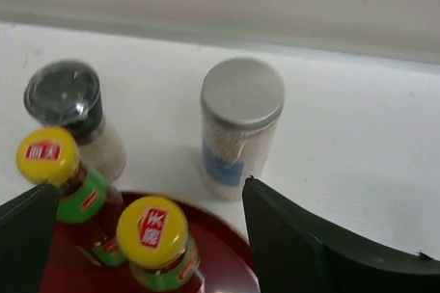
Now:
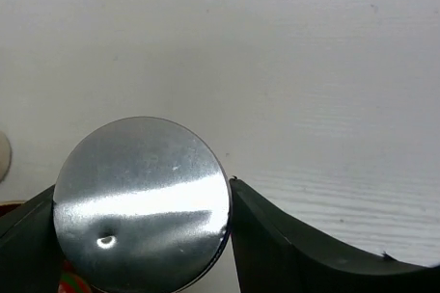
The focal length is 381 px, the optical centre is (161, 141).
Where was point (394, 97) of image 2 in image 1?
[427, 157]
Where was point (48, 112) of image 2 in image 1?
[158, 132]
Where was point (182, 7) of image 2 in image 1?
[269, 73]
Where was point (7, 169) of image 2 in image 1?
[120, 170]
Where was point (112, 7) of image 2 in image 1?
[213, 64]
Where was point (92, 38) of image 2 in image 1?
[196, 83]
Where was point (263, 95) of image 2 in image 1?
[331, 143]
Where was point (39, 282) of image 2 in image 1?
on the gripper
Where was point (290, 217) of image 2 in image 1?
on the gripper
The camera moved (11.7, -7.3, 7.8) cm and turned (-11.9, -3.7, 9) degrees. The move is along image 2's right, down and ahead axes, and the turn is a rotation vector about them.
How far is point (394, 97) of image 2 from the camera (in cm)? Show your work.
Same point in image 1: (427, 157)
Lens distortion: small
Corrected for the turn = (427, 157) rotated by (11.9, 3.7, -9) degrees = (466, 29)
Disparity in x = 466 - 394 = 72 px
Pixels from centre = 466 - 161 = 305 px
Depth = (focal length * move right - pixels from centre * move ahead) / disparity = (381 * 11.7 - 305 * 7.8) / 72 = (4457.7 - 2379) / 72 = 2078.7 / 72 = 28.9 cm
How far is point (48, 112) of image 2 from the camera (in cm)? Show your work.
Same point in image 1: (158, 132)
Lens distortion: small
Corrected for the turn = (158, 132) rotated by (11.9, 3.7, -9) degrees = (175, 50)
Disparity in x = 175 - 48 = 127 px
Pixels from centre = 175 - 161 = 14 px
Depth = (focal length * move right - pixels from centre * move ahead) / disparity = (381 * 11.7 - 14 * 7.8) / 127 = (4457.7 - 109.2) / 127 = 4348.5 / 127 = 34.2 cm
